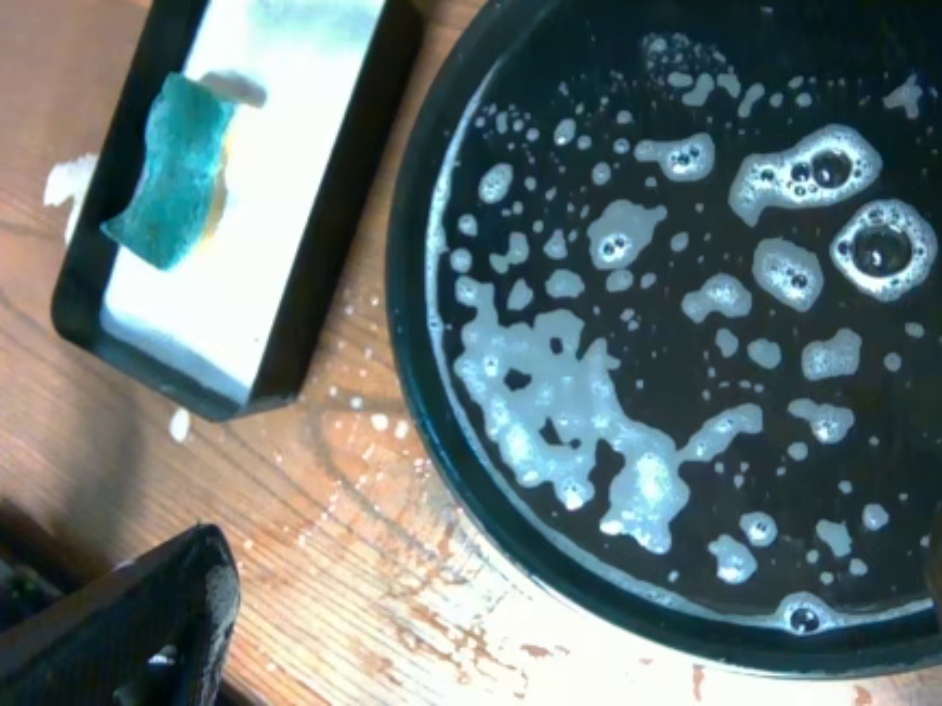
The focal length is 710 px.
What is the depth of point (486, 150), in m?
0.374
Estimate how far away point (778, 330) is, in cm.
30.5
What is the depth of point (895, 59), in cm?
30.0
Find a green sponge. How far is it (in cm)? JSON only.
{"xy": [161, 226], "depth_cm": 42.4}
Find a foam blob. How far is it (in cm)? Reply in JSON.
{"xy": [806, 176], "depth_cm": 30.9}
